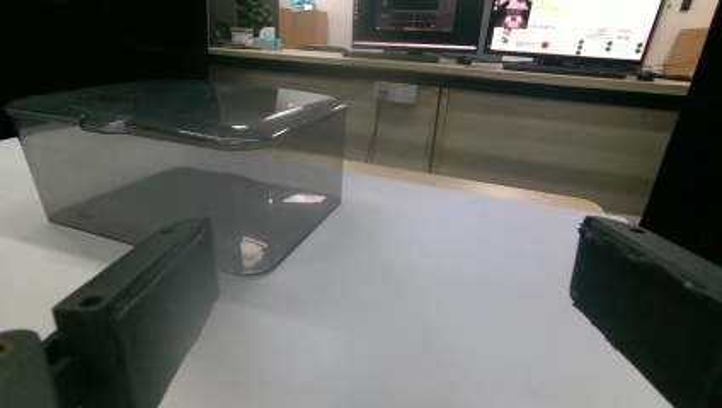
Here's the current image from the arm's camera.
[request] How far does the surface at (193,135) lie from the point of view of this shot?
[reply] 22.7cm
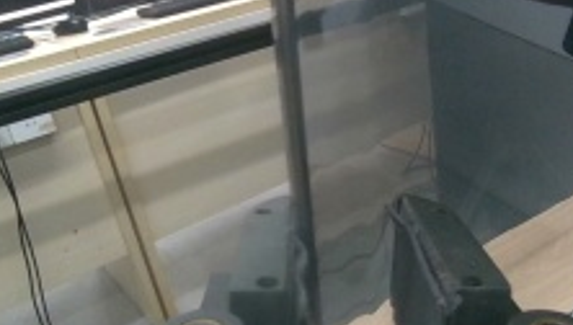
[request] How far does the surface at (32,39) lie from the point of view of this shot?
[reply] 128.9cm
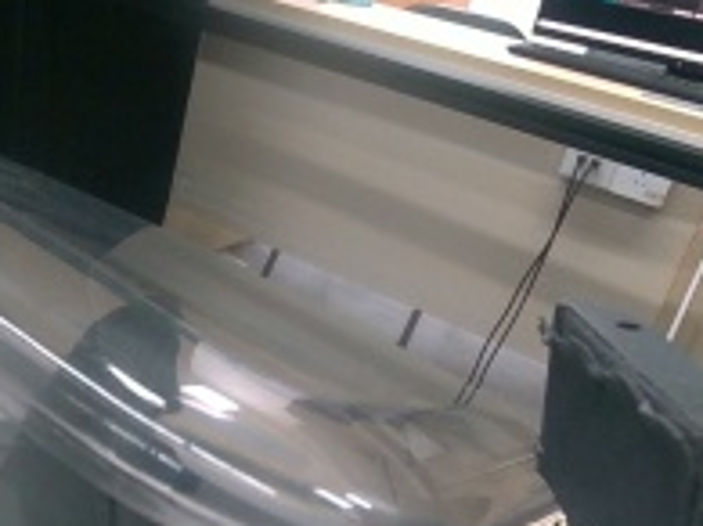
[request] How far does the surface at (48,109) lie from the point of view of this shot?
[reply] 147.0cm
